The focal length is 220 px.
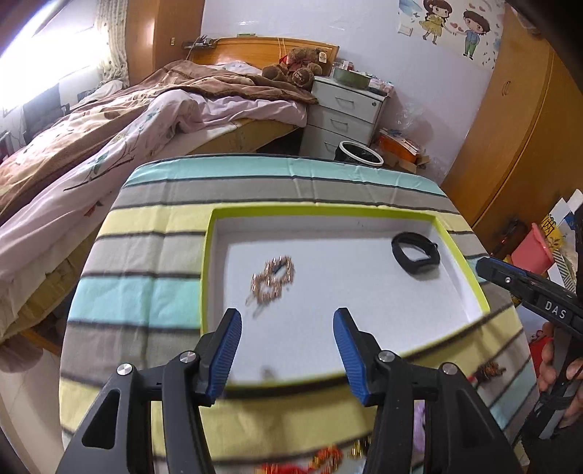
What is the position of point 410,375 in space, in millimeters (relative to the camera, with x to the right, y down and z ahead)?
(43, 42, 63)

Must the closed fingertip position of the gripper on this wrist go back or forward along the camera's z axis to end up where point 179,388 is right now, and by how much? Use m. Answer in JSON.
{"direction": "back", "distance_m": 0.073}

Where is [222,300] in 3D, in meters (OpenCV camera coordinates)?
(-0.054, 0.036, 0.173)

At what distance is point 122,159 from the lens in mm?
387

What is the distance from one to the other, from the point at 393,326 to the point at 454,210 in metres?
0.323

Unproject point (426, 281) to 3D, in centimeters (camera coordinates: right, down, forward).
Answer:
(15.8, 3.0, 22.1)

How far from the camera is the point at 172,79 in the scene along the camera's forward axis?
1.134 meters

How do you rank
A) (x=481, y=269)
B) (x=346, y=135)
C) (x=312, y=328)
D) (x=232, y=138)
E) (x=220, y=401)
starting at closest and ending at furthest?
(x=220, y=401)
(x=312, y=328)
(x=481, y=269)
(x=232, y=138)
(x=346, y=135)

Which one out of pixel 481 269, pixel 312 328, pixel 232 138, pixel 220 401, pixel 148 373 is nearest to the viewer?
pixel 148 373

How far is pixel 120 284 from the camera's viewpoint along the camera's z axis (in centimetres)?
15.8

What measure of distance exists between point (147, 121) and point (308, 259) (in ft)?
1.850

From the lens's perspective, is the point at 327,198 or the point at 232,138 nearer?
the point at 327,198

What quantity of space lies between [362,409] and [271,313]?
10.6 centimetres

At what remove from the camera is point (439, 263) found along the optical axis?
0.224 metres

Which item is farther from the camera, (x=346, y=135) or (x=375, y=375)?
(x=346, y=135)

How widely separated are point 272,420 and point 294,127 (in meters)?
1.266

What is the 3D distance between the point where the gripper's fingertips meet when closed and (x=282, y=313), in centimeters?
4.5

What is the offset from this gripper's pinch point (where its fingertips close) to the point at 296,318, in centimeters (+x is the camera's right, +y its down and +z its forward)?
(0.6, 1.6, 4.2)

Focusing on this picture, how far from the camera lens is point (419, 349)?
0.452 ft

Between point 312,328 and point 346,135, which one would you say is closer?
point 312,328

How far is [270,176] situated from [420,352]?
27.8cm

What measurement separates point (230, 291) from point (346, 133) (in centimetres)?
121.5

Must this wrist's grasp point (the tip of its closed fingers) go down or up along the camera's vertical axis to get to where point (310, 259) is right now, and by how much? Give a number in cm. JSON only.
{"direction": "up", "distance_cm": 3.0}

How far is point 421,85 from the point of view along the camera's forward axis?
3.173ft

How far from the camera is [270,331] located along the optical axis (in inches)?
6.42

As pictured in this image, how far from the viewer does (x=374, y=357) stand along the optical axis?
7.6 centimetres

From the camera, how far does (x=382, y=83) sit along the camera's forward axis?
1003 millimetres
